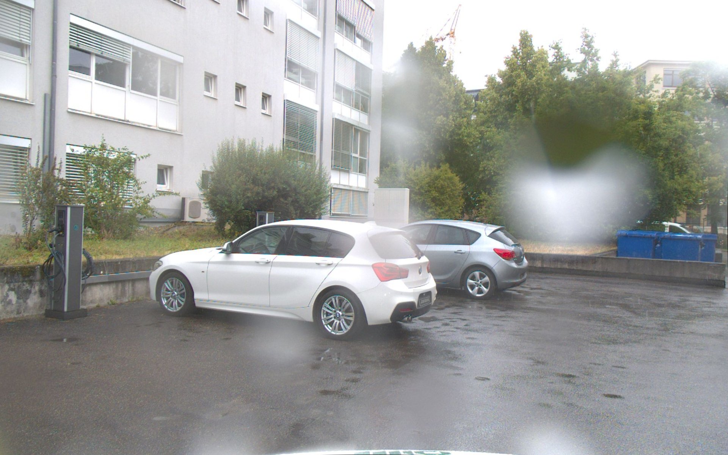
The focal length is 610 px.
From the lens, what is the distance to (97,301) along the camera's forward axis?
30.2 feet

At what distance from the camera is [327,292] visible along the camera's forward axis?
7.88 metres

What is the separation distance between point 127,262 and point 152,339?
115 inches

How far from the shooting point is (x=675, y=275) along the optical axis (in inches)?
608

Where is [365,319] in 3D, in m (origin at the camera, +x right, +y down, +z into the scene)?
(-0.06, 1.14, 7.63)

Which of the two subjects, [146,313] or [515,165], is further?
[515,165]

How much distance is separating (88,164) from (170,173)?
5323 mm

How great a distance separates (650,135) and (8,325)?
23.4 m

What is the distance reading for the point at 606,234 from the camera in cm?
2396

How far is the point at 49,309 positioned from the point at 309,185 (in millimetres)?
8646

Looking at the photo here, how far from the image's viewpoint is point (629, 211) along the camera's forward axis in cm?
2757

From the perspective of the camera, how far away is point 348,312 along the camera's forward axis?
764cm

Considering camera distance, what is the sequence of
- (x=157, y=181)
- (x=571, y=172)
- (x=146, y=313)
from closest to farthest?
(x=146, y=313), (x=157, y=181), (x=571, y=172)

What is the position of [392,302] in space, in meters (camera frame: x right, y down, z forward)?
(0.28, 0.92, 7.47)

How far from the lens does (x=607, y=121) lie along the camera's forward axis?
23.8 meters

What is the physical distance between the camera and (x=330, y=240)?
776 centimetres

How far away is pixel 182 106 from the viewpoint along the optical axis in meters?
19.0

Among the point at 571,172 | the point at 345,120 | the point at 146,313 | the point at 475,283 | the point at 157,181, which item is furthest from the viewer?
the point at 345,120

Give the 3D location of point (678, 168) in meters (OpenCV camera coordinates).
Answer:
(12.51, -2.14, 24.86)

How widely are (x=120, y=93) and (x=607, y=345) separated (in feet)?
46.8

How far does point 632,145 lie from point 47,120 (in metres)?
21.2

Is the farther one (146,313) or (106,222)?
(106,222)
